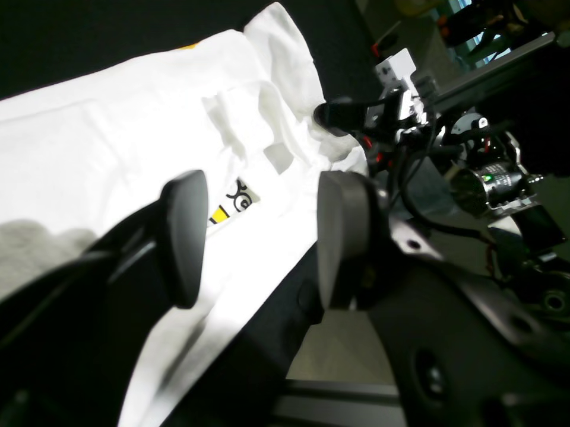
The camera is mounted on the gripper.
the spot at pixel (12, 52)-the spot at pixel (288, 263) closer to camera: The spot at pixel (12, 52)
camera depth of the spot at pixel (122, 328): 7.2cm
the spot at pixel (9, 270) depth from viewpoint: 14.9cm
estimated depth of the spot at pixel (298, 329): 27.3cm
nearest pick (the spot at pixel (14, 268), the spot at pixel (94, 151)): The spot at pixel (14, 268)
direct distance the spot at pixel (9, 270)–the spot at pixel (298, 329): 20.3cm
